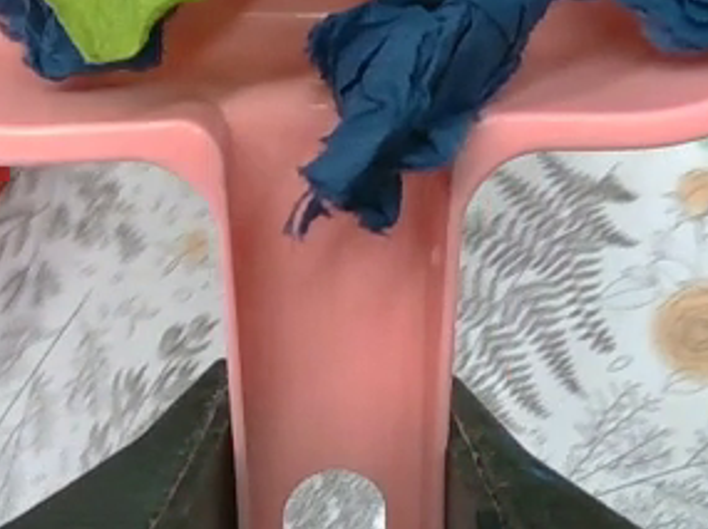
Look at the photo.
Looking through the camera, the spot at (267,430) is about 11.9 centimeters away.
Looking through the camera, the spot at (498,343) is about 41.9 centimeters away.
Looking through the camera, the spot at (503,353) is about 41.8 centimeters away.
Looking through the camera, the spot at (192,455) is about 10.3 centimeters away.
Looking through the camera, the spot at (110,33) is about 10.0 centimeters away.
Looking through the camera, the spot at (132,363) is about 46.1 centimeters away.
